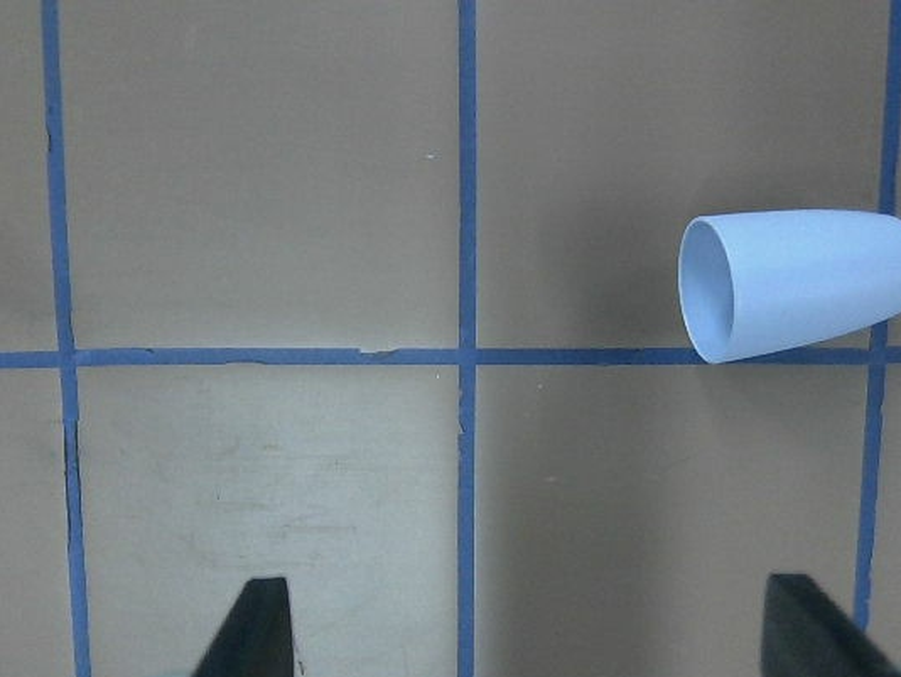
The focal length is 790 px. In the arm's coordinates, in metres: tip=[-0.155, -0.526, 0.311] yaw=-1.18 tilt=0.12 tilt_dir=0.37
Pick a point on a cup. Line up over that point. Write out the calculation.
Cup: pixel (768, 279)
Going straight down, the gripper lands at: (500, 421)
Gap right in the image ≈ 0.129 m
Gap up in the image ≈ 0.076 m
Image right, in the arm's axes = (cos(yaw), sin(yaw)) = (cos(-1.18), sin(-1.18)) = (0.381, -0.925)
Image up, in the arm's axes = (-sin(yaw), cos(yaw)) = (0.925, 0.381)
Move = gap right × image right + gap up × image up = 0.129 × (0.381, -0.925) + 0.076 × (0.925, 0.381) = (0.119, -0.090) m
Goal = tip + move = (-0.155, -0.526) + (0.119, -0.090) = (-0.036, -0.616) m
Distance to move = √(0.119² + (-0.090)²) = 0.149 m
Already lined up (within 0.02 m)? 0.149 ≥ 0.02, so no
